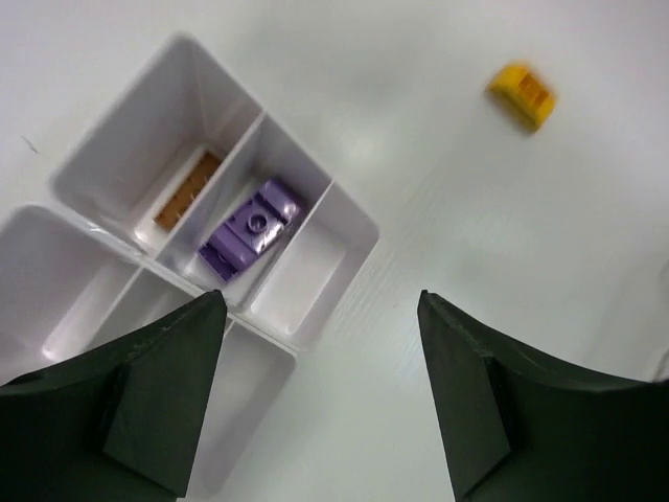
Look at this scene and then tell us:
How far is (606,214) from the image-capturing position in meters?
0.401

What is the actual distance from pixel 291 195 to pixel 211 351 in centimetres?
16.1

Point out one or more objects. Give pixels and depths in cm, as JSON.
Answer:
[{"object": "purple brick", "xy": [251, 230], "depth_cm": 27.0}]

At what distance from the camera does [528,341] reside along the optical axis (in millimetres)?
365

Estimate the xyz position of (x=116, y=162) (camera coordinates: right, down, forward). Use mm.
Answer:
(-112, -45, 205)

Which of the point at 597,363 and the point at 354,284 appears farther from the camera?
the point at 597,363

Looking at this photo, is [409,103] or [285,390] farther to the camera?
[409,103]

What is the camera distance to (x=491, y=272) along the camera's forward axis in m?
0.363

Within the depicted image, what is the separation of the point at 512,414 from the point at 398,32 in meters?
0.368

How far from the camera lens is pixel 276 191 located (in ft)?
0.905

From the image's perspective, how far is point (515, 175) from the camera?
1.245 ft

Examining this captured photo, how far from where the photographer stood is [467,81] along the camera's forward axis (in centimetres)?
37.6

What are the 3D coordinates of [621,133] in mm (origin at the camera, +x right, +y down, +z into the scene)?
(291, -121, 416)

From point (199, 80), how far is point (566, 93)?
0.361m

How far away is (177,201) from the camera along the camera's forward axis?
29.3 cm

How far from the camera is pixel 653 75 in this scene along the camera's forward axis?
435 mm

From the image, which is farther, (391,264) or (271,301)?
(391,264)

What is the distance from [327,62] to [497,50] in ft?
0.557
